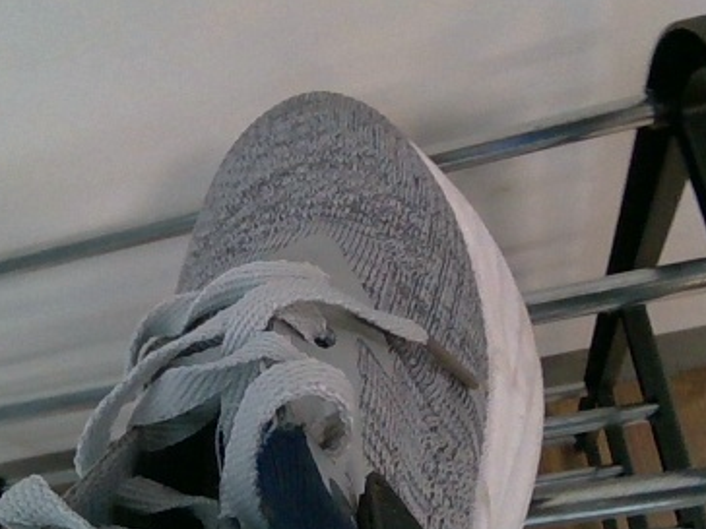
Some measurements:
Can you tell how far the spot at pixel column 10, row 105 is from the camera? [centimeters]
Around 27.4 centimeters.
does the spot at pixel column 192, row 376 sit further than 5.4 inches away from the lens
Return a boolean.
False
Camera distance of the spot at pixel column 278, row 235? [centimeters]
Around 18.3 centimeters.
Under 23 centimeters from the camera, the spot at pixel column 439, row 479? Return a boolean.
True
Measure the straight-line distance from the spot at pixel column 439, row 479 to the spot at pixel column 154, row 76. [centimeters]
Around 19.6 centimeters.
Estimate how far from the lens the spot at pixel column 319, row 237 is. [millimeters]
Around 175 millimeters.
